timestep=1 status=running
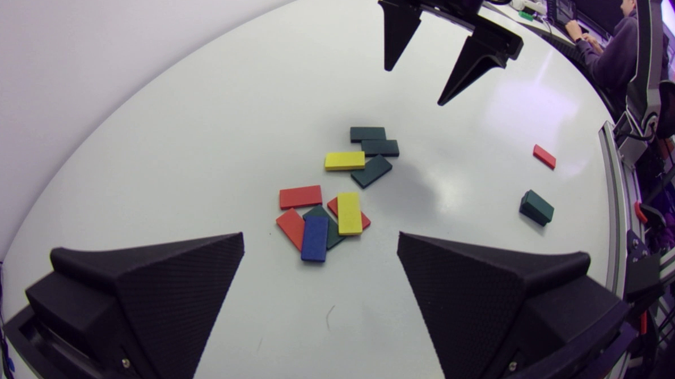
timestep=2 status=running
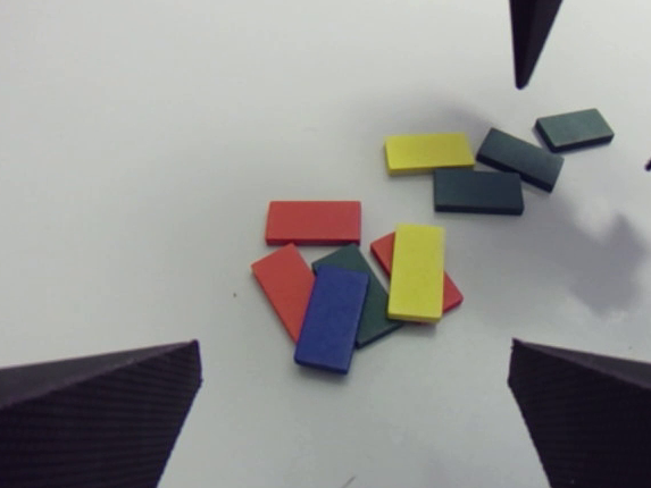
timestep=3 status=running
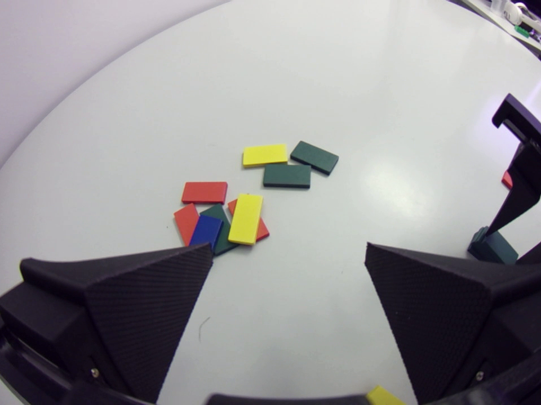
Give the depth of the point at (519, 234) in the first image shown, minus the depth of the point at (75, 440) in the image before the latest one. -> 16.2 cm
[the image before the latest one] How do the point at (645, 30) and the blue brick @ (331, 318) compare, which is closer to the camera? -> the blue brick @ (331, 318)
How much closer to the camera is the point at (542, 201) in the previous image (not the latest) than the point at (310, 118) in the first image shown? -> 8.8 cm
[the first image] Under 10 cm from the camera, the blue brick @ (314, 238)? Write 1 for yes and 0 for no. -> 0
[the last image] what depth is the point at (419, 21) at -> 39.3 cm
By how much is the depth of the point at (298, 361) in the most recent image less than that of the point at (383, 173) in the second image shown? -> 8.7 cm
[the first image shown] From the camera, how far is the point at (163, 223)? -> 24.2 cm
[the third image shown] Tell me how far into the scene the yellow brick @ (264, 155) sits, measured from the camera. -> 24.0 cm
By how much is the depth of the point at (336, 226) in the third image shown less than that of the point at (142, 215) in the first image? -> 4.1 cm
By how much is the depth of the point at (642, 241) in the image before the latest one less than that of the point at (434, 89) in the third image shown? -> 5.8 cm
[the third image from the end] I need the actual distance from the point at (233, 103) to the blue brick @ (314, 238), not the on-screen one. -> 24.6 cm
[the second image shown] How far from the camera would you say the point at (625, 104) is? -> 26.5 cm
